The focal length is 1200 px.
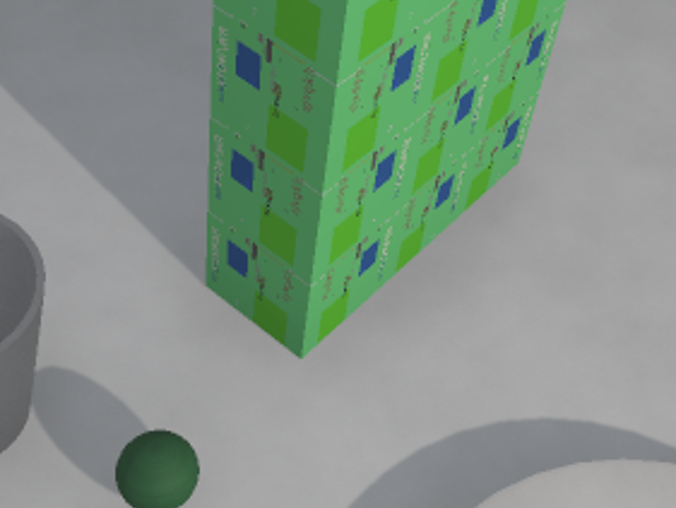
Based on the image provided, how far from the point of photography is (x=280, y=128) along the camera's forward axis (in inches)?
17.26

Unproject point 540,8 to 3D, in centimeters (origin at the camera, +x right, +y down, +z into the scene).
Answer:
(8.8, -10.6, 51.2)

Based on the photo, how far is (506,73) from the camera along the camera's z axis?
0.53 meters

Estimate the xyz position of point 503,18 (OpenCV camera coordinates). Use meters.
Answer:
(0.068, -0.097, 0.486)

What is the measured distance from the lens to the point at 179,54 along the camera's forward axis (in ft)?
2.11

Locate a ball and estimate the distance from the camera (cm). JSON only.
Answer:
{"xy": [157, 473], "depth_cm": 45.5}

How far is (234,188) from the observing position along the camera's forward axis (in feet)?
1.59

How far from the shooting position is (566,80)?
66.2 centimetres

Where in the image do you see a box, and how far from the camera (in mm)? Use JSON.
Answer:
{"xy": [388, 39], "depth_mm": 413}

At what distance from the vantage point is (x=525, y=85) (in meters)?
0.56

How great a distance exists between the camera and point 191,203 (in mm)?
578

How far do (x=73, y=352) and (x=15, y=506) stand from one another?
7.2 cm

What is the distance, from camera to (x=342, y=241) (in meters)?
0.49
